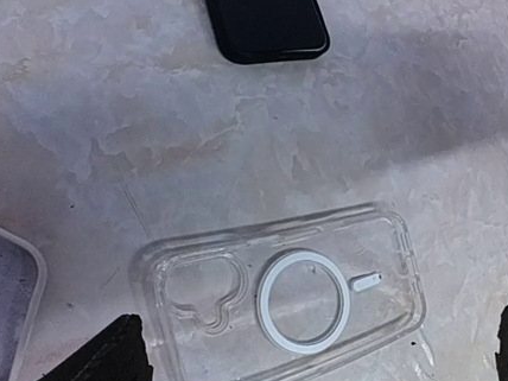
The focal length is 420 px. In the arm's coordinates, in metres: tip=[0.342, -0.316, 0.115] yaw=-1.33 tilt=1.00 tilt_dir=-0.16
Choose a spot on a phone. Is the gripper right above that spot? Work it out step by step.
Phone: at (264, 12)
Where the gripper would land: (200, 324)
Gap right in the picture ≈ 0.019 m
Gap up in the picture ≈ 0.178 m
Picture right, in the arm's axes = (cos(yaw), sin(yaw)) = (cos(-1.33), sin(-1.33)) = (0.238, -0.971)
Picture up, in the arm's axes = (-sin(yaw), cos(yaw)) = (0.971, 0.238)
Move = gap right × picture right + gap up × picture up = 0.019 × (0.238, -0.971) + 0.178 × (0.971, 0.238) = (0.177, 0.024) m
Goal = tip + move = (0.342, -0.316) + (0.177, 0.024) = (0.519, -0.292) m
Length of the move = √(0.177² + 0.024²) = 0.179 m
Lined up (within 0.02 m)? 0.179 ≥ 0.02, so no
